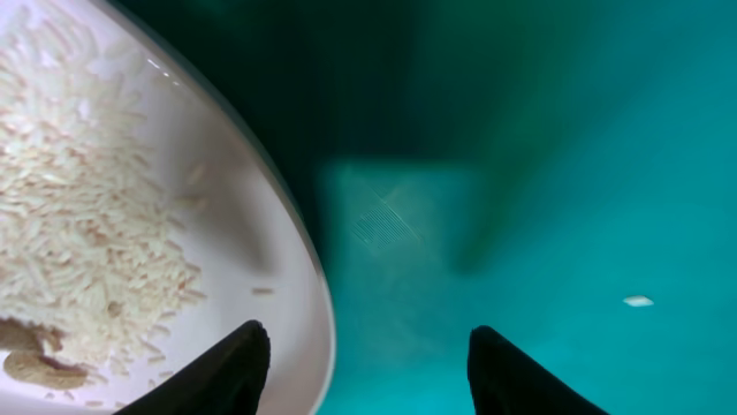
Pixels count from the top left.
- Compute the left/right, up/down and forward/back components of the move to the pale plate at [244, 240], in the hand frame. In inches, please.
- 1.2 inches left, 0.9 inches up, 0.5 inches forward
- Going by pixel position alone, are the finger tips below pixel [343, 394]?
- no
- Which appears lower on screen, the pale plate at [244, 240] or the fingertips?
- the fingertips
